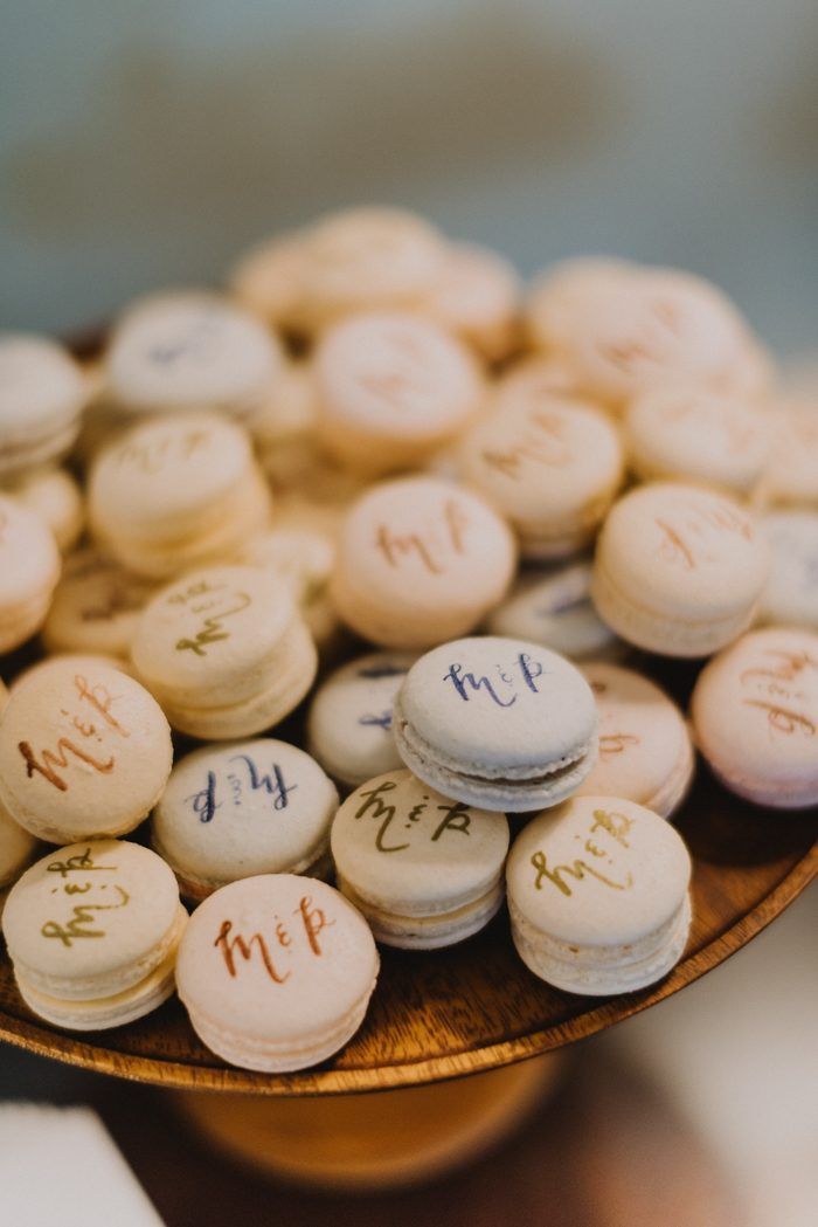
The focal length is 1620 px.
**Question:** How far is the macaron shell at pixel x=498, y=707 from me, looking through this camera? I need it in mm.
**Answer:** 350 millimetres

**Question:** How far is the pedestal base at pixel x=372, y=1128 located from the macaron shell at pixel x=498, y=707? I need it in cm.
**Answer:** 10.4 centimetres

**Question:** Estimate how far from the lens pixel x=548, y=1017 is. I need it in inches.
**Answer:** 13.4 inches

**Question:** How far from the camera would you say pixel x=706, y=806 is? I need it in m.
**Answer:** 0.387 metres

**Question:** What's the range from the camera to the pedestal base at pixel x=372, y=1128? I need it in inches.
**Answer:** 14.6 inches

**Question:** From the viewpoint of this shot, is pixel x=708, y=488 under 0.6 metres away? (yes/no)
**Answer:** yes

